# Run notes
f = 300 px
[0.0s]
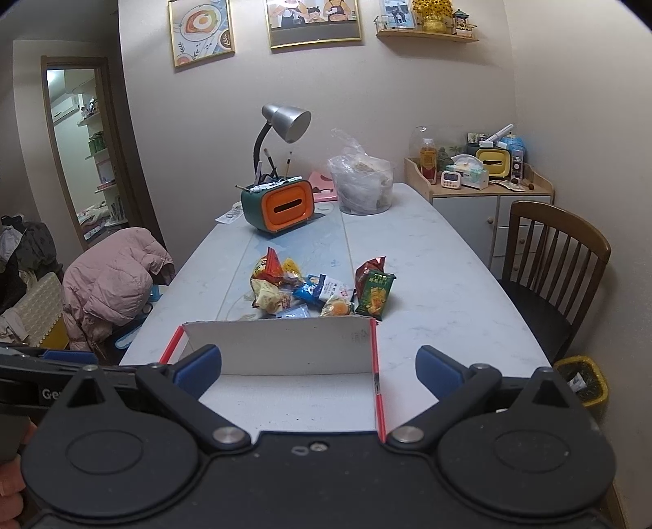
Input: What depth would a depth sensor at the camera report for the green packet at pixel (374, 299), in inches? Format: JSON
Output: {"answer_in": 21.1}
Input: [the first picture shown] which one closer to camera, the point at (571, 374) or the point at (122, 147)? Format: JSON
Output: {"answer": "point at (571, 374)"}
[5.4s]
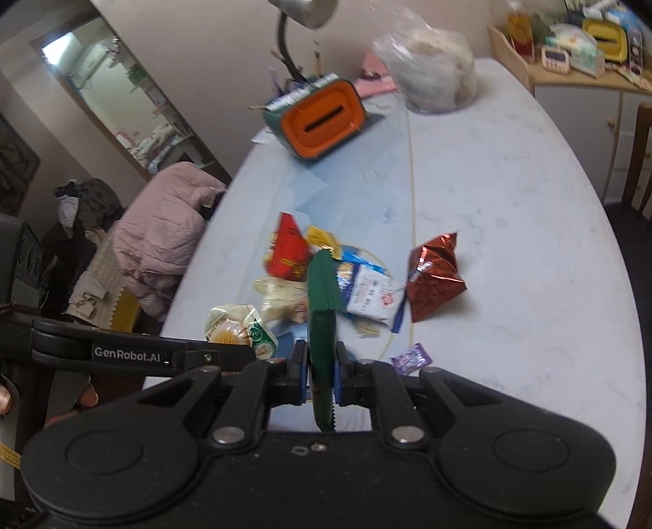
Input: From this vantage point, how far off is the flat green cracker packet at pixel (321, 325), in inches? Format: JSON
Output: {"answer_in": 4.1}
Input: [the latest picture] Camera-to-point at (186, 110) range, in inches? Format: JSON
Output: {"answer_in": 43.5}
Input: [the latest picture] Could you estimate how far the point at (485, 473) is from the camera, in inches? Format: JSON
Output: {"answer_in": 1.6}
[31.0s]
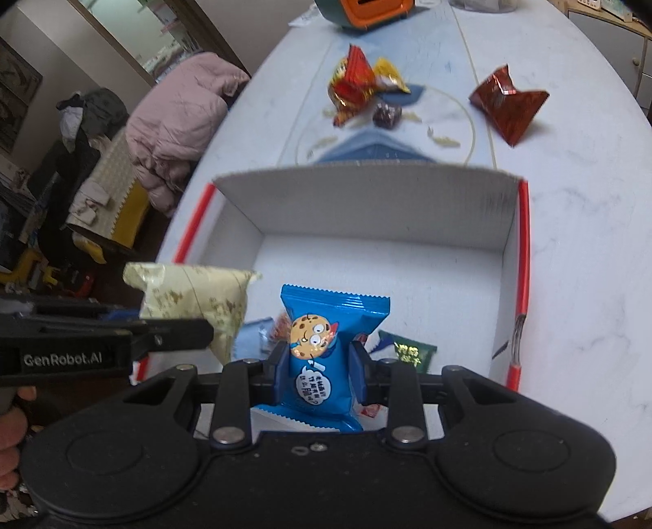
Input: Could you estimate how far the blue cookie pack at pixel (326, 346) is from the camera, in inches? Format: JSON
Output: {"answer_in": 5.5}
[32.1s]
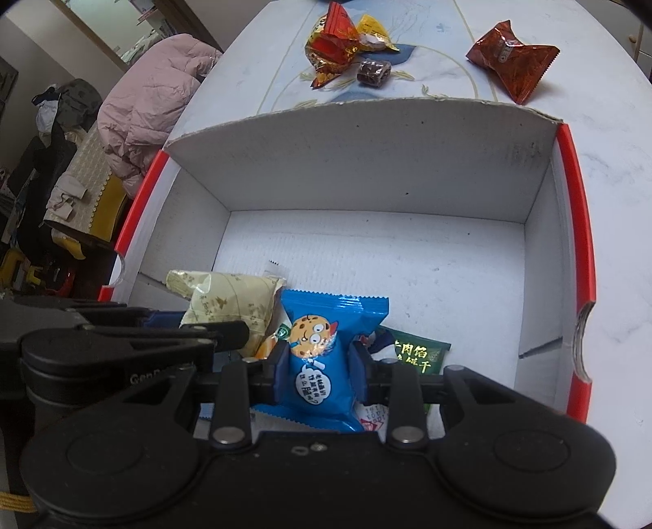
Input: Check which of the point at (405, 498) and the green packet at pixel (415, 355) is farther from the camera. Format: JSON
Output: {"answer": "green packet at pixel (415, 355)"}
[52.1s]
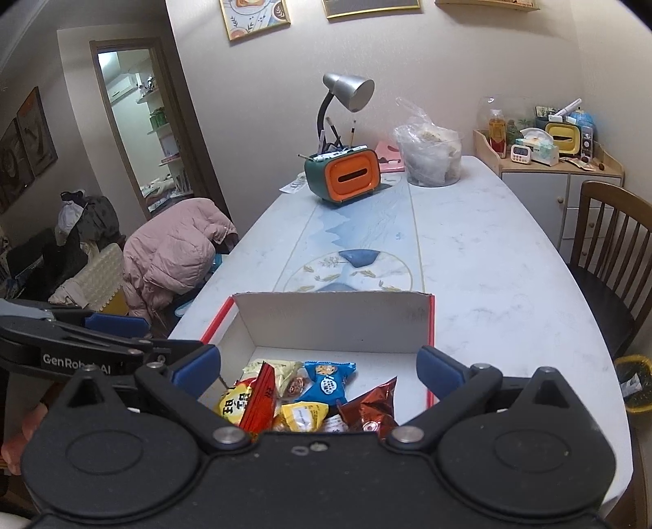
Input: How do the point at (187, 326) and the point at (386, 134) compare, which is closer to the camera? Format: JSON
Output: {"answer": "point at (187, 326)"}
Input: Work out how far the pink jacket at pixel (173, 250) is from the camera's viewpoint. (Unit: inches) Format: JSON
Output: {"answer_in": 44.2}
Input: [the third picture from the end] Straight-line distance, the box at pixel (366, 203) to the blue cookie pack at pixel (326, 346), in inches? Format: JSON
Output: {"answer_in": 6.1}
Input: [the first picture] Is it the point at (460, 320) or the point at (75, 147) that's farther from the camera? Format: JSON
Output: {"answer": "point at (75, 147)"}
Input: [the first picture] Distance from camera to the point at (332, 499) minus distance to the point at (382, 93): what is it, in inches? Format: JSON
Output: {"answer_in": -42.4}
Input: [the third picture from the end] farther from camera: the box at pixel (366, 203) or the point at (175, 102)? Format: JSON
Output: {"answer": "point at (175, 102)"}
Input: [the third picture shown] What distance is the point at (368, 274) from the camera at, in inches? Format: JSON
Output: {"answer_in": 11.7}
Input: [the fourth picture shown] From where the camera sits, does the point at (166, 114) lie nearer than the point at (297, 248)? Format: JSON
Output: {"answer": false}
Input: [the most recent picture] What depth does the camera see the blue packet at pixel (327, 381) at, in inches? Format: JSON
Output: {"answer_in": 13.7}
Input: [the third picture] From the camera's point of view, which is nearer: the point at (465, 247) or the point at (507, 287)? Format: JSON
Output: {"answer": "point at (507, 287)"}
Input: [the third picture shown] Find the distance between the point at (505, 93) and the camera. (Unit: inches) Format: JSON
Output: {"answer_in": 10.1}
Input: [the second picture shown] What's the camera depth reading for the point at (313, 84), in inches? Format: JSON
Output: {"answer_in": 21.4}
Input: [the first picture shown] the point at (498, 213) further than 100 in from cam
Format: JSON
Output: {"answer": false}
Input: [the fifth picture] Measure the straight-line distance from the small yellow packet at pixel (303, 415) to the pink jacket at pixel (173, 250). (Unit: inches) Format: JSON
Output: {"answer_in": 41.1}
